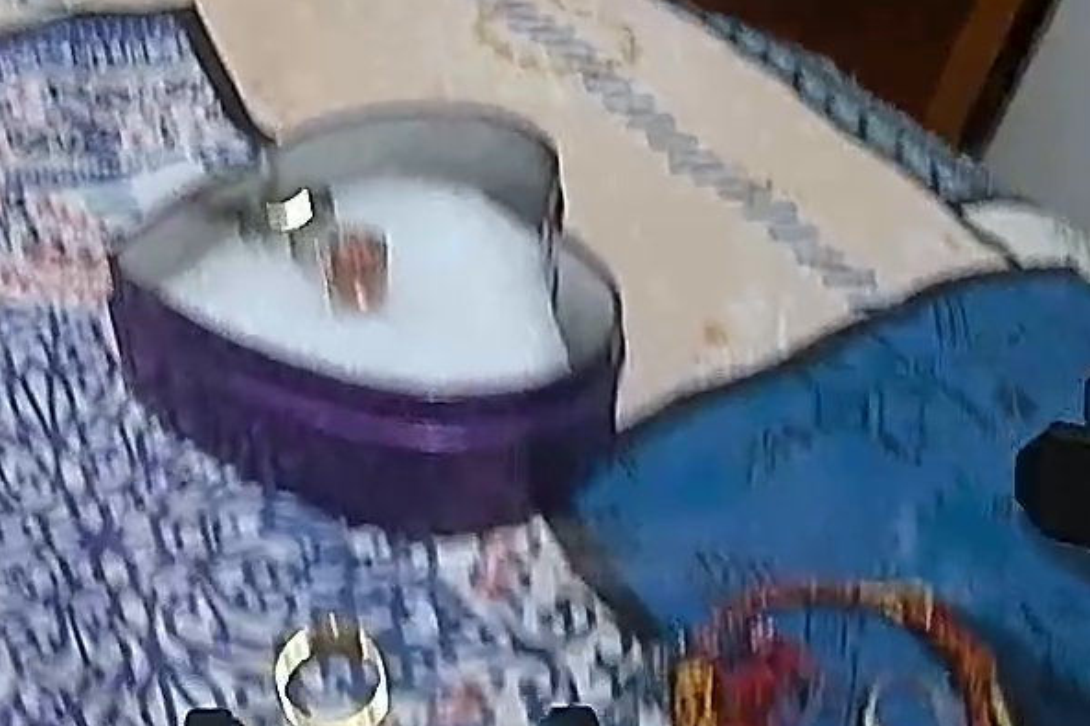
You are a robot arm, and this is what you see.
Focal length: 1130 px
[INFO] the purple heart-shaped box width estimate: 97 mm
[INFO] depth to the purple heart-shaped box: 199 mm
